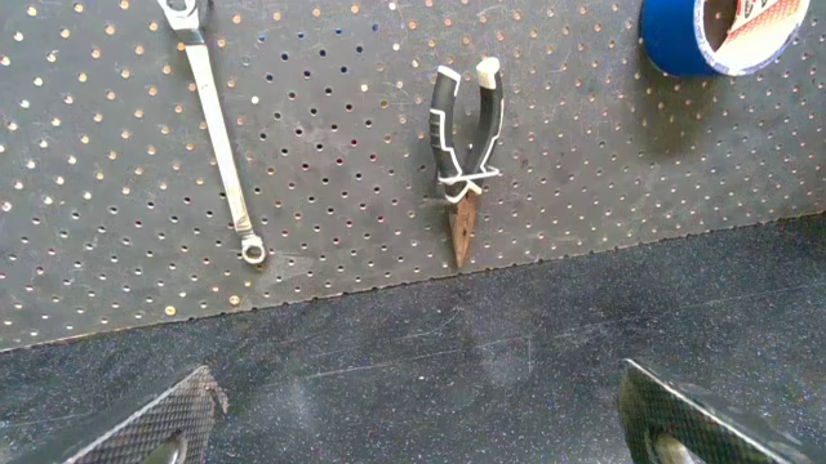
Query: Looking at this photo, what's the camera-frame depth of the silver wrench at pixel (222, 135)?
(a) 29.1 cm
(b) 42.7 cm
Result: a
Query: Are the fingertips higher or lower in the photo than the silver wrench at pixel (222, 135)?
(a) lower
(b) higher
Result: a
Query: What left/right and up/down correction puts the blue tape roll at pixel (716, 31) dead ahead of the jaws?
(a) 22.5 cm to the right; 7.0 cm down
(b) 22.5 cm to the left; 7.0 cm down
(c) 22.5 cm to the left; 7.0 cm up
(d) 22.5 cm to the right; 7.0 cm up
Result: d
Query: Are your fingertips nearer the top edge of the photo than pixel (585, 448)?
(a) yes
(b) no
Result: a
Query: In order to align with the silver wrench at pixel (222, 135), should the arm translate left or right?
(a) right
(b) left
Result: b
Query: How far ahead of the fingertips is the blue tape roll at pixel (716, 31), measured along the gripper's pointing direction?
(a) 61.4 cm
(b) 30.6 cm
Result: b
